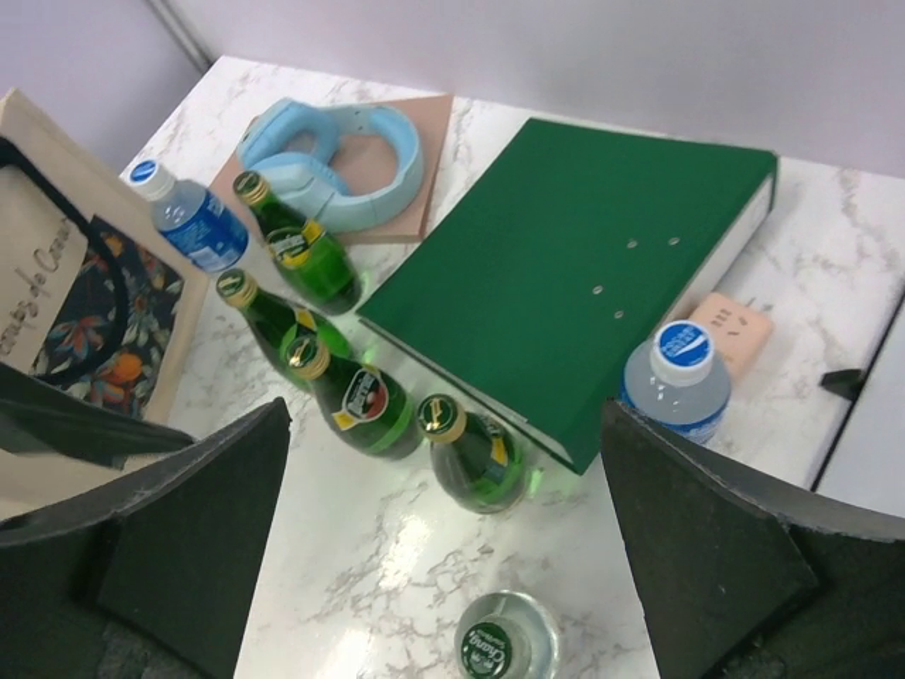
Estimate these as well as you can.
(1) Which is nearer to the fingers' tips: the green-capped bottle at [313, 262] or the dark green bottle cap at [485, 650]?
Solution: Pretty sure it's the dark green bottle cap.
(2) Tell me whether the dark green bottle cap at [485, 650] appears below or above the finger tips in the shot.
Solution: The dark green bottle cap at [485, 650] appears below the finger tips in the shot.
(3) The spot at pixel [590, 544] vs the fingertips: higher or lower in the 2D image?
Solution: In the 2D image, the spot at pixel [590, 544] appears lower than the fingertips.
